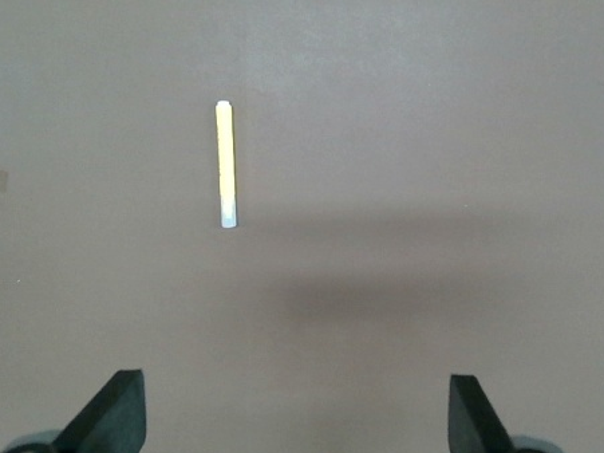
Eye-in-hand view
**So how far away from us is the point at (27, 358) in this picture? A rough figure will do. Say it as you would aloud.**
six hundred twenty-one millimetres

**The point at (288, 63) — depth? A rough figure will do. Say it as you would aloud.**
five hundred twenty-nine millimetres

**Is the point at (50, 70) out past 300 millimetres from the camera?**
yes

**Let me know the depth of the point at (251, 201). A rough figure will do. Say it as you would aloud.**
five hundred sixty-two millimetres

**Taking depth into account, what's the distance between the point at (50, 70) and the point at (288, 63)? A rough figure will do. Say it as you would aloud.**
two hundred fifty-two millimetres

